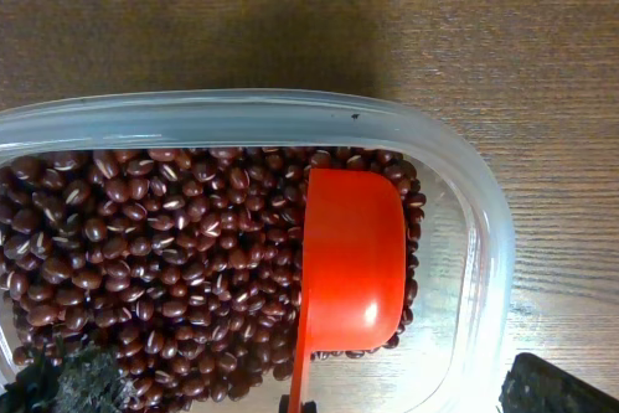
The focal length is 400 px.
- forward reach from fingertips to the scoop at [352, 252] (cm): 3
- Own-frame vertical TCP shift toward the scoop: up
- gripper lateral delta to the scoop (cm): right 1
